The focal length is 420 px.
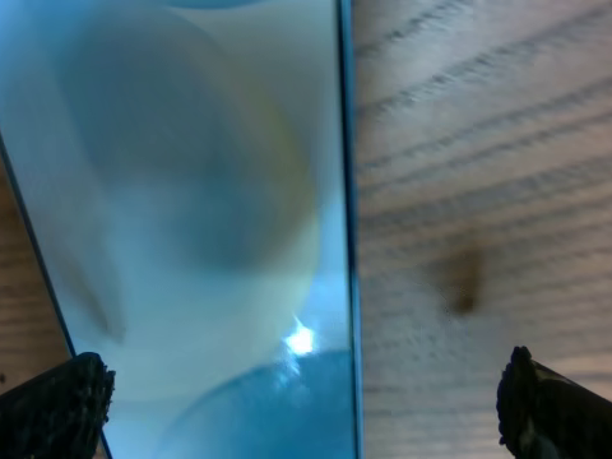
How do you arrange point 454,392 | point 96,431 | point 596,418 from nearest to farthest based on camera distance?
point 596,418
point 96,431
point 454,392

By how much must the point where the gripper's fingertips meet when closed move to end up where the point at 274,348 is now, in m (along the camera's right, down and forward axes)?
(-0.008, -0.004, 0.009)

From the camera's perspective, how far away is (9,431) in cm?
6.6

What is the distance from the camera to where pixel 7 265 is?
10.9 centimetres

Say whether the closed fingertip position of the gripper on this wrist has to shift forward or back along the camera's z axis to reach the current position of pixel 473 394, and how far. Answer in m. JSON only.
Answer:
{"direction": "forward", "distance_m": 0.026}

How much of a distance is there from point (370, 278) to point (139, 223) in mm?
58

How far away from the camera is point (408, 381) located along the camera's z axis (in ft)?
0.393

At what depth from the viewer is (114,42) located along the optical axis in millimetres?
80

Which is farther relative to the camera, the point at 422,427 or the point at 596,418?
the point at 422,427

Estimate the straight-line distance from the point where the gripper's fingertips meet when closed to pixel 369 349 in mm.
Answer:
27

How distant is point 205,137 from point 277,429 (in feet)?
0.265

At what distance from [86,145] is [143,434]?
8.1 centimetres

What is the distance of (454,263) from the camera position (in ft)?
0.345

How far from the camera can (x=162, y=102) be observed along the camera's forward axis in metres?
0.084

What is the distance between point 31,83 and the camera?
84 millimetres

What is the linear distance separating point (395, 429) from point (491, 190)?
0.257 ft

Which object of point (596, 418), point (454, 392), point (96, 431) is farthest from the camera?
point (454, 392)

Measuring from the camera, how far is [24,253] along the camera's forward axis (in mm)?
108

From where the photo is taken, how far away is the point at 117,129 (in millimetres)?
86

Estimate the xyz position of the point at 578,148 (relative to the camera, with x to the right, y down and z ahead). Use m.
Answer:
(0.063, -0.019, 0.094)

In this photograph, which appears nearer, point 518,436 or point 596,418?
point 596,418

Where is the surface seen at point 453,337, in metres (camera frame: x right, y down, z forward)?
(0.041, 0.030, 0.114)

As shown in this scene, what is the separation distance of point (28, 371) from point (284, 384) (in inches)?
3.05

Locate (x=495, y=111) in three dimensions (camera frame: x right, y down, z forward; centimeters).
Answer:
(4.2, -2.6, 9.1)

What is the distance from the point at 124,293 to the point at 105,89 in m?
0.047

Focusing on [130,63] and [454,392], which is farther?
[454,392]

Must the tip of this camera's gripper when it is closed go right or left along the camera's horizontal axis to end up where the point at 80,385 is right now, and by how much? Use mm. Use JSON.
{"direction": "left", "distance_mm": 47}
